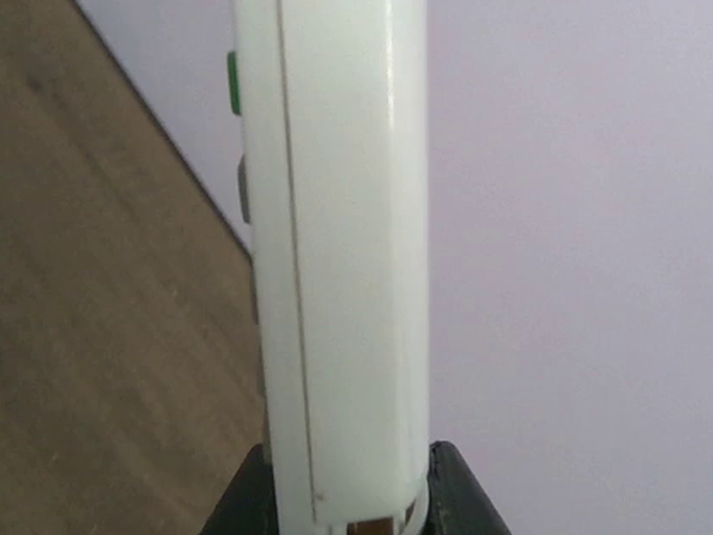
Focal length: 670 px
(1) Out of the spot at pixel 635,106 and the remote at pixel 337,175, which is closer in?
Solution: remote at pixel 337,175
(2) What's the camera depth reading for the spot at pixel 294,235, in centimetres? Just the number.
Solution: 6.4
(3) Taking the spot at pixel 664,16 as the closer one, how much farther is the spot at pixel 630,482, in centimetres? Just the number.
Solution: 12.5
